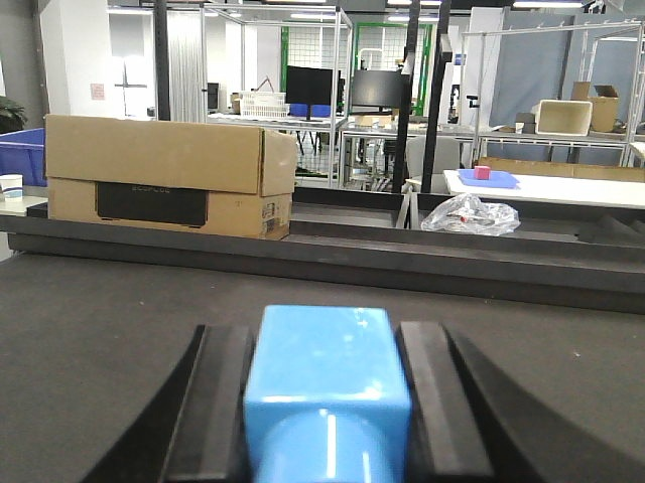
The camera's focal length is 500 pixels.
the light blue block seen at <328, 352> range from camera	0.099 m
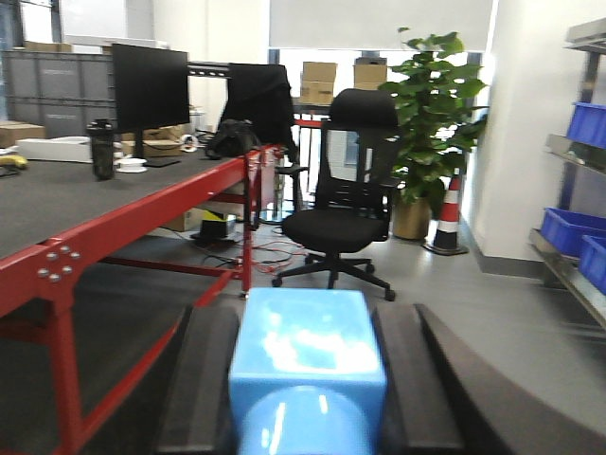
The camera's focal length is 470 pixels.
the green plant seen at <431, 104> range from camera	3.002 m
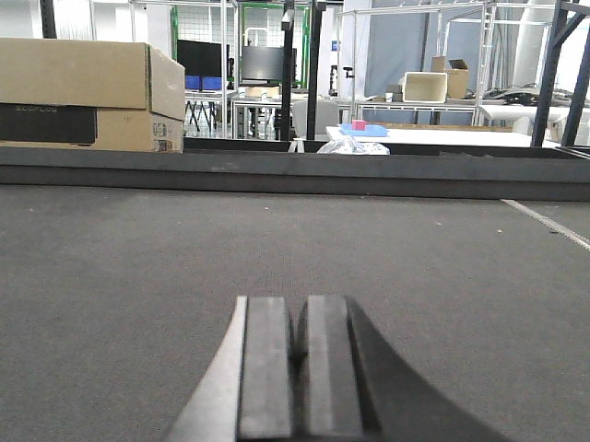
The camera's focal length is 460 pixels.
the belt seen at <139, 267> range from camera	0.571 m
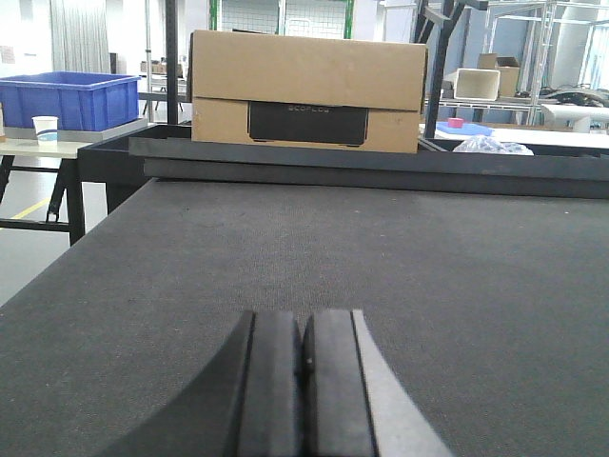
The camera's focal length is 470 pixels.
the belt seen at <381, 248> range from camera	0.639 m
